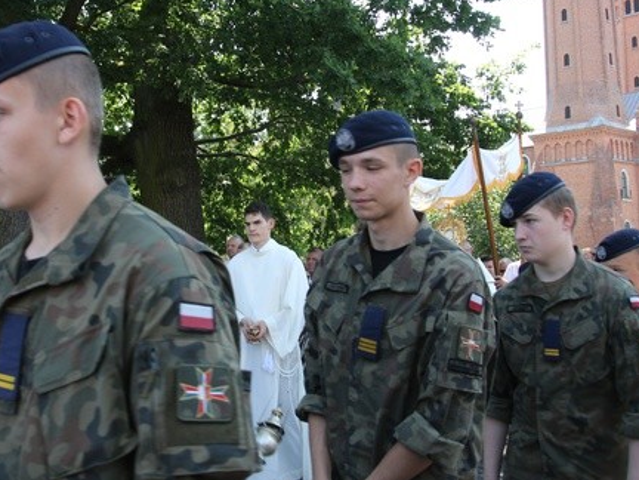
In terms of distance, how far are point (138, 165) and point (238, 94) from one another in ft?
7.08

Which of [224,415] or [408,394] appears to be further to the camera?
[408,394]

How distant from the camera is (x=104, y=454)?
63.7 inches

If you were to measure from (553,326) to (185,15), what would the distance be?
32.0ft

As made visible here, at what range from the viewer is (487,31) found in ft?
50.0

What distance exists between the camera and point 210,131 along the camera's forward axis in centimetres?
1904

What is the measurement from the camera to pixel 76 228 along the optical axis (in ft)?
5.90

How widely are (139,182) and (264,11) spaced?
412 cm

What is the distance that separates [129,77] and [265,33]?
207 cm

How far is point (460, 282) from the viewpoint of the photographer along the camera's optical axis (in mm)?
2893

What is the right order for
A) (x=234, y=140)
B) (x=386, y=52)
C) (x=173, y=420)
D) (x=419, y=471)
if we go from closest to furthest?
1. (x=173, y=420)
2. (x=419, y=471)
3. (x=386, y=52)
4. (x=234, y=140)

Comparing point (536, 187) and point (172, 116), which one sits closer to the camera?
point (536, 187)

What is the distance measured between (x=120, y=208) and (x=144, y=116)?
13.3 m

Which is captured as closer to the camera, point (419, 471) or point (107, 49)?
point (419, 471)

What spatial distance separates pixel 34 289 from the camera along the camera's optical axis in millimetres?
1777

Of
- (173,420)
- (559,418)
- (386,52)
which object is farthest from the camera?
(386,52)

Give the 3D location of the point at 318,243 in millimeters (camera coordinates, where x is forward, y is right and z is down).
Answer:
(19868, -25, 74)

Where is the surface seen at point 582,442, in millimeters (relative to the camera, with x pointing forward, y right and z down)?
(3783, 1011, 781)

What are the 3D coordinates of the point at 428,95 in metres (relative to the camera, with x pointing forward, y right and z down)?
(13.08, 1.49, -2.00)

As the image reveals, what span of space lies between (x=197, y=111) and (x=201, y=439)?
16.6m

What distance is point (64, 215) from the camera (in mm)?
1890

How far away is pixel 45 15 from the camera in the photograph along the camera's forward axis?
1177 centimetres

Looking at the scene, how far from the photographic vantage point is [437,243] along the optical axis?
9.91 feet
